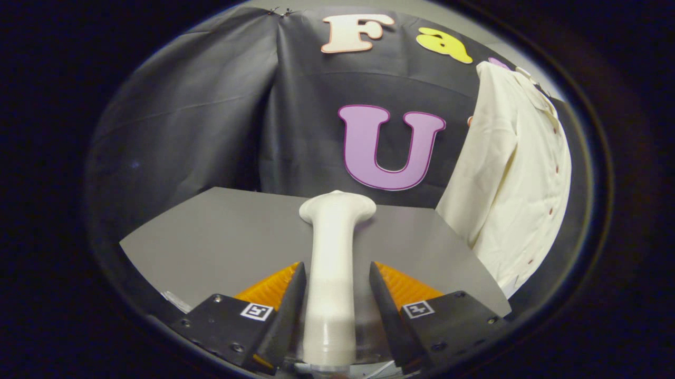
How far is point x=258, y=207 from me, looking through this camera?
About 298 millimetres
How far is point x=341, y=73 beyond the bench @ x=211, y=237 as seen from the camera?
About 206 millimetres
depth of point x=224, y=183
About 366 millimetres
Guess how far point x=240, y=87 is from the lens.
About 305 millimetres
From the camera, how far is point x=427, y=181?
About 487 millimetres
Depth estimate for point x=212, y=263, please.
About 143 millimetres
